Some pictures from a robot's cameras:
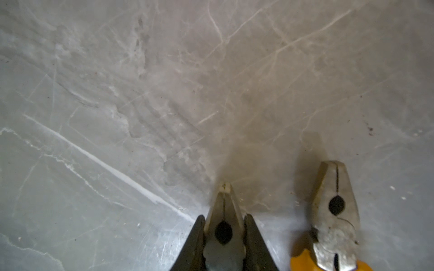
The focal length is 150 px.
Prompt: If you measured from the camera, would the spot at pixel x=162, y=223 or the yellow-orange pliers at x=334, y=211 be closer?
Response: That would be the yellow-orange pliers at x=334, y=211.

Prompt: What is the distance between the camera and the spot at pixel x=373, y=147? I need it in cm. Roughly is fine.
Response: Roughly 10 cm.

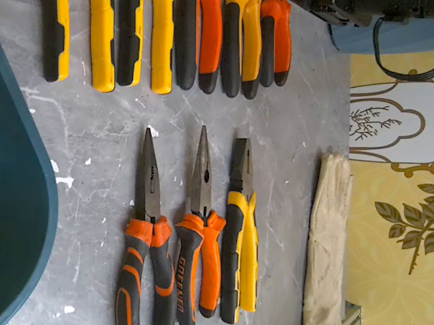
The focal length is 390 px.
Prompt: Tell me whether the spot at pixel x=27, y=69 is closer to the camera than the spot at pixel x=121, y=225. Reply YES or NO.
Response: YES

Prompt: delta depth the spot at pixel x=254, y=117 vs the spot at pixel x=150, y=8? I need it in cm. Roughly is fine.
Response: 15 cm more distance.

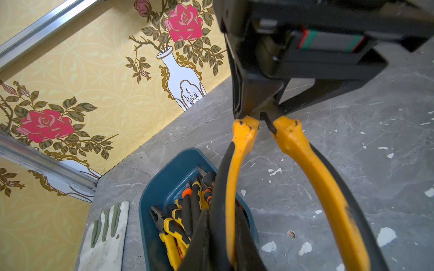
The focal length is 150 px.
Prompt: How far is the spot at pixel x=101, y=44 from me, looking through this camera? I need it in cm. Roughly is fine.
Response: Approximately 46 cm.

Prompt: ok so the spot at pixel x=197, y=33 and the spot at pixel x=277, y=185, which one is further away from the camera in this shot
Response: I think the spot at pixel x=197, y=33.

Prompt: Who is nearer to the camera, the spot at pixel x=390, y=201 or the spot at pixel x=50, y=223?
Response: The spot at pixel x=390, y=201, by the look of it.

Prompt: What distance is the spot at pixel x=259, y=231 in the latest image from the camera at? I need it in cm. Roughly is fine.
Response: The camera is 24 cm from the spot at pixel x=259, y=231 in the latest image.

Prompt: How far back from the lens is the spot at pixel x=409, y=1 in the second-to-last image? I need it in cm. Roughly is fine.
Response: Roughly 35 cm from the viewpoint.

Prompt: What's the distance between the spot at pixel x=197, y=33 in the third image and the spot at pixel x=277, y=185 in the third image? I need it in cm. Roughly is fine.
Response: It comes to 54 cm.

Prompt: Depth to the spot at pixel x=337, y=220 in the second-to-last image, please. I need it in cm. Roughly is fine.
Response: Somewhere near 67 cm.

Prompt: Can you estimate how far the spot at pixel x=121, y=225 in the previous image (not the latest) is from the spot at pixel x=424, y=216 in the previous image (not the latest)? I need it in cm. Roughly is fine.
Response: Best guess: 61 cm.

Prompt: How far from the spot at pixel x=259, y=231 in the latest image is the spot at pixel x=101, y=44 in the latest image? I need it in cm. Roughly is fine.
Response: Around 62 cm, point to point.

